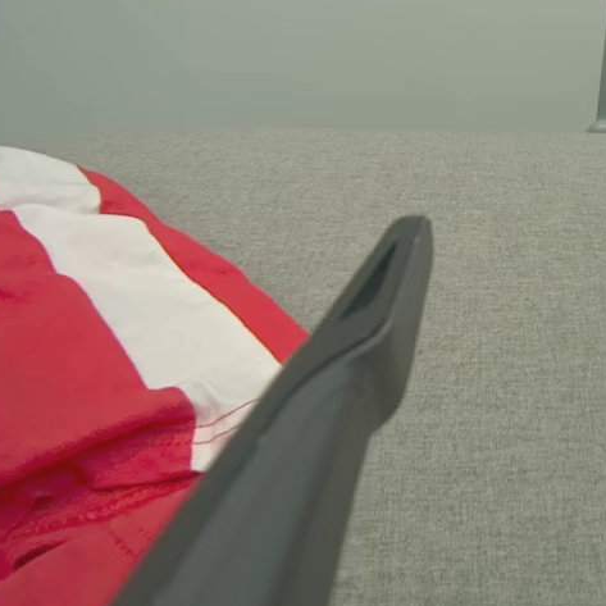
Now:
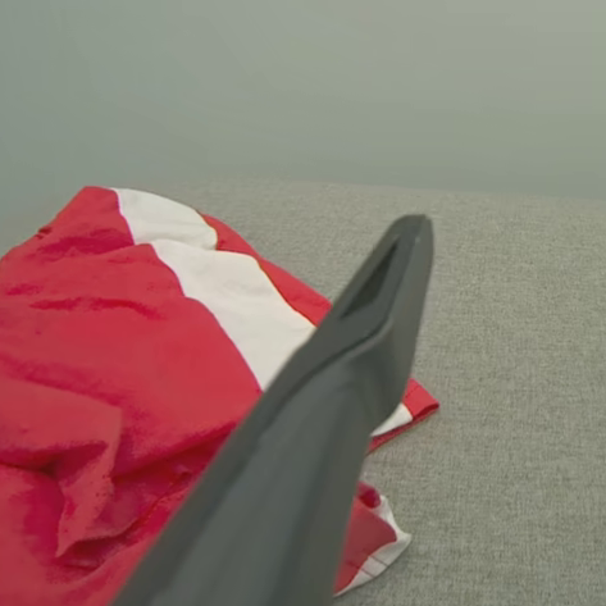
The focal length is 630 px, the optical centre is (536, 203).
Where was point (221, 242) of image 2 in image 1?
[105, 204]
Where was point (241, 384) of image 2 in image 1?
[116, 381]
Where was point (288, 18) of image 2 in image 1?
out of view
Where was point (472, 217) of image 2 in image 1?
[416, 158]
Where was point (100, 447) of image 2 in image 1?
out of view
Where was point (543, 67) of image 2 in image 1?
out of view
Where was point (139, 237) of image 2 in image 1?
[1, 203]
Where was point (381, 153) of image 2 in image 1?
[326, 92]
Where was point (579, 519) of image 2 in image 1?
[539, 521]
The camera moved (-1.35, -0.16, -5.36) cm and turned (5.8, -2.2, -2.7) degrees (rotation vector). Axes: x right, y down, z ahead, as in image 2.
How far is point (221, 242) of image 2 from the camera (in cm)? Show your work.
In image 1: (105, 204)
Lens distortion: too large to triangulate
Estimated depth ≈ 35.0 cm
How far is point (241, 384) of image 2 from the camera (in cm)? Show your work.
In image 1: (116, 381)
Lens distortion: too large to triangulate
Estimated depth ≈ 26.0 cm
